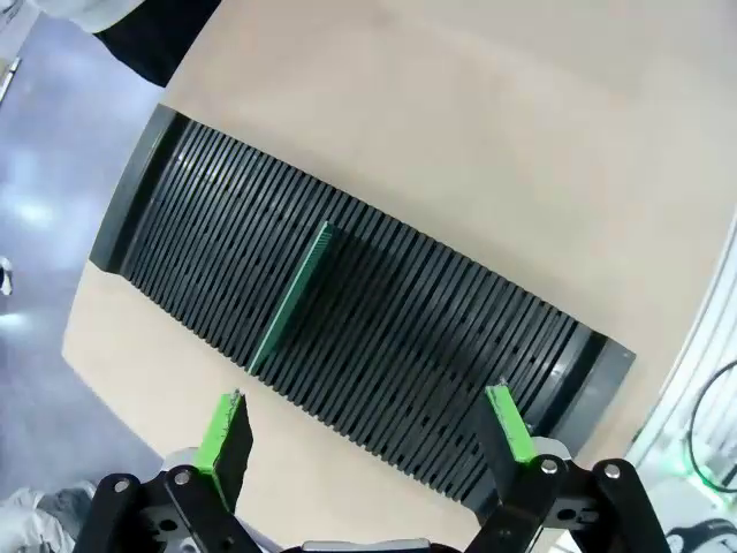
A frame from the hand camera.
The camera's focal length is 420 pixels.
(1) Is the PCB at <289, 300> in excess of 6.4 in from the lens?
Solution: Yes.
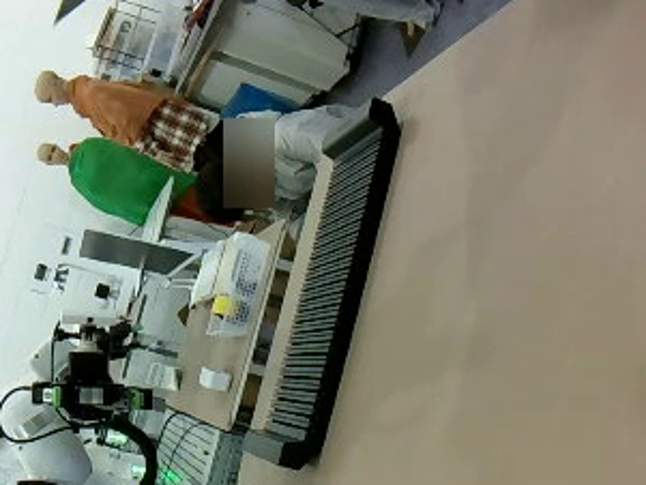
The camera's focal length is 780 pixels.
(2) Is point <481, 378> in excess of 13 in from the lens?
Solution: Yes.
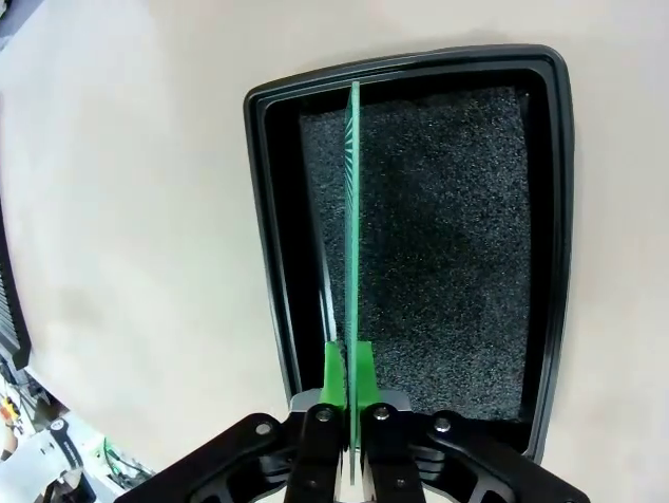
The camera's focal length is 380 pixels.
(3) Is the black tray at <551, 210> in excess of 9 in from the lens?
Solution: No.
